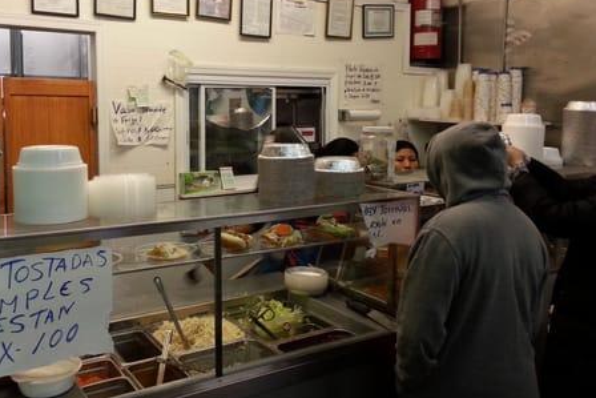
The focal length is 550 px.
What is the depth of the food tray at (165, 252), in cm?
182.3
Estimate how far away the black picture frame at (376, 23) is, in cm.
419.9
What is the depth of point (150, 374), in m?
1.667
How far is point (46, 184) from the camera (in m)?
1.306
